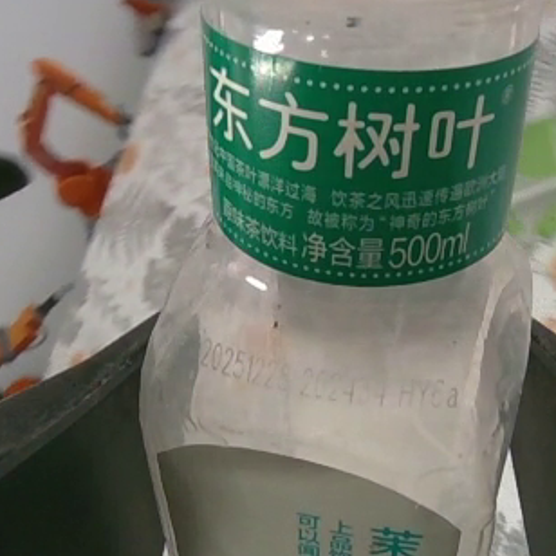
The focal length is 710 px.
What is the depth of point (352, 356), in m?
0.095
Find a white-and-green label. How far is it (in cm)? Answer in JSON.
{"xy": [360, 176], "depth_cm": 8.6}
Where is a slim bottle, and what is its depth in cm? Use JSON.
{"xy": [333, 379], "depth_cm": 9.5}
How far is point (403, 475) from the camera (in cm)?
9.7
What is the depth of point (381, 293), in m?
0.094
